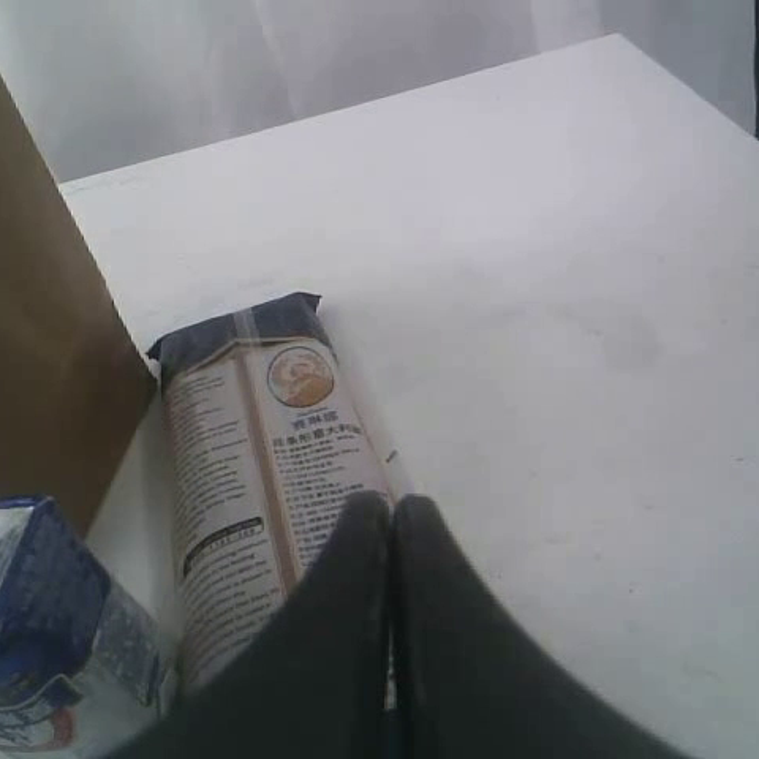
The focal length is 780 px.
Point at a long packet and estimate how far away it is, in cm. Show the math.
Location: (237, 514)
Edges: (176, 498), (386, 480)
Apparent size = √((386 - 176)² + (498 - 480)²) = 211 px
True size ≈ 8.9 cm
Depth = focal length × true size / apparent size = 780 × 8.9 / 211 = 32.9 cm
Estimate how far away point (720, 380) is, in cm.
34.0
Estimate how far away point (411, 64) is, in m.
0.736
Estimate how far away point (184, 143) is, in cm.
77.0
